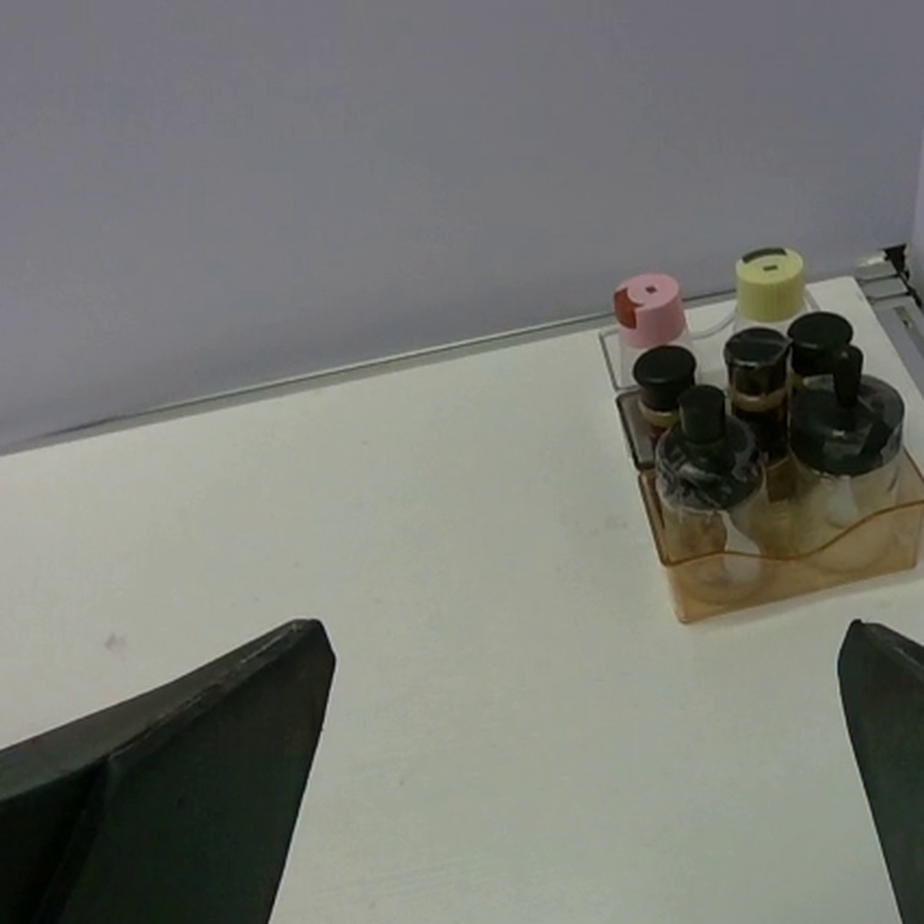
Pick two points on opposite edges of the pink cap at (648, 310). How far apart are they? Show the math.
Actual size: about 4.2 cm
Edge pixels: (618, 318), (679, 302)
Apparent size = sqrt((679 - 618)^2 + (318 - 302)^2) = 63 px
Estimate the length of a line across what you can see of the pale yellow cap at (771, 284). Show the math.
Actual size: about 4.4 cm
Edge pixels: (736, 284), (803, 284)
Apparent size = 803 - 736 = 67 px
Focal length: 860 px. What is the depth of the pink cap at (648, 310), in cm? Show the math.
Depth = focal length * actual size / apparent size = 860 * 4.2 / 63 = 57.3 cm
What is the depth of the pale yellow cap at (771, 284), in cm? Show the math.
Depth = focal length * actual size / apparent size = 860 * 4.4 / 67 = 56.5 cm
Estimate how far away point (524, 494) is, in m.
0.636
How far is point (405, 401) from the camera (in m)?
0.742
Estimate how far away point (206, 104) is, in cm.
64.0
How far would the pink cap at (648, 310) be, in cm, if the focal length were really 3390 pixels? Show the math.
Depth = focal length * actual size / apparent size = 3390 * 4.2 / 63 = 226.0 cm
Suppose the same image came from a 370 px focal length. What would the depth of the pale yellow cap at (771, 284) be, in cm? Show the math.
Depth = focal length * actual size / apparent size = 370 * 4.4 / 67 = 24.3 cm
